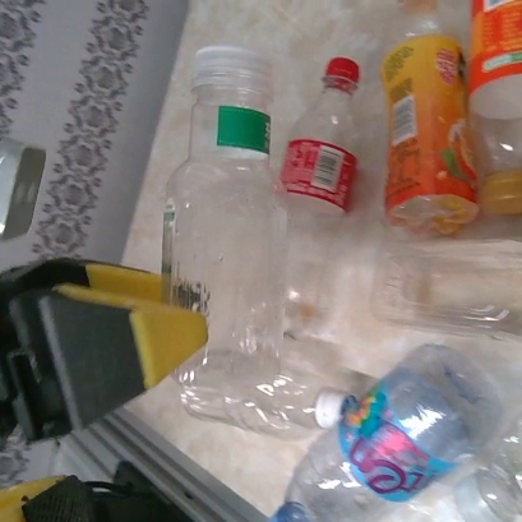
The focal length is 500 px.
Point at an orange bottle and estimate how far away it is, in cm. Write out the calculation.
Position in the image: (430, 194)
Opposite edges: (389, 118), (465, 116)
Size in the image = √((465 - 389)² + (118 - 116)²) = 76 px
True size ≈ 5.1 cm
Distance from the camera = focal length × true size / size in the image = 500 × 5.1 / 76 = 33.6 cm
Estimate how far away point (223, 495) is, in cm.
49.4
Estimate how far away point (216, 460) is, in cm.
50.9
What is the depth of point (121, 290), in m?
0.276
